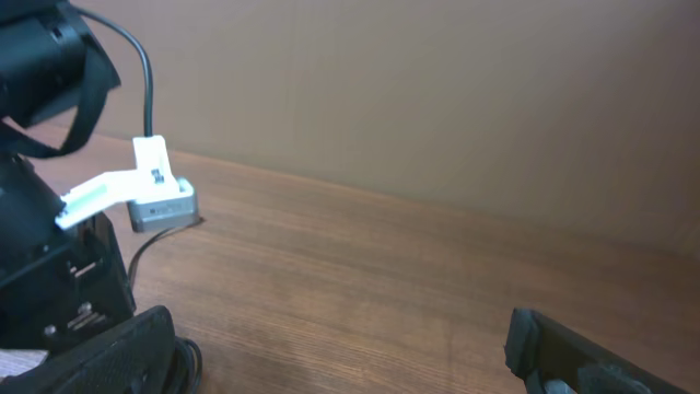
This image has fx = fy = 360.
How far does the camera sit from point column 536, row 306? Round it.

41 centimeters.

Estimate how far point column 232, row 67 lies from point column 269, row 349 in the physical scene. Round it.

47 centimeters.

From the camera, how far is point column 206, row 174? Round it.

59 centimeters.

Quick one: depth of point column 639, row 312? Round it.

43 centimeters.

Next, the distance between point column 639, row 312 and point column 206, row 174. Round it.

64 centimeters.

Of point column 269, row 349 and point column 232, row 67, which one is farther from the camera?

Point column 232, row 67.

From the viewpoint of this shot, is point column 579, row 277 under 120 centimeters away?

Yes.

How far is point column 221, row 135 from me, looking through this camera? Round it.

65 centimeters.

